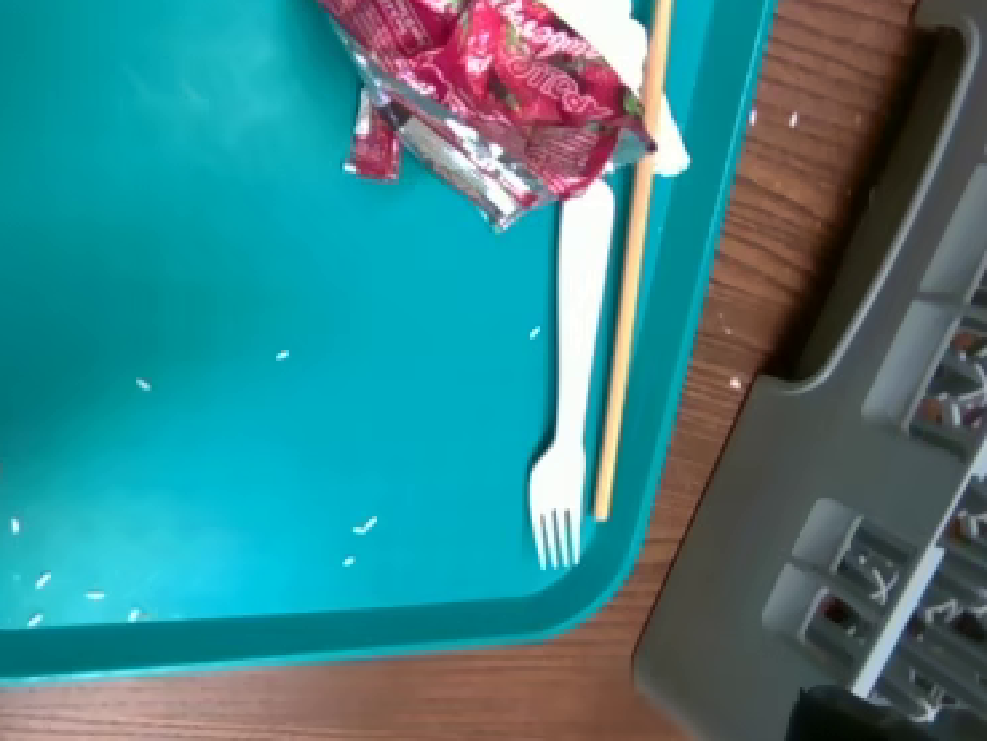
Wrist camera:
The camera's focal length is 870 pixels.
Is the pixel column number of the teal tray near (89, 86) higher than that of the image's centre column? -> No.
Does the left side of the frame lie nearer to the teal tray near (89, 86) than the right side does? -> Yes.
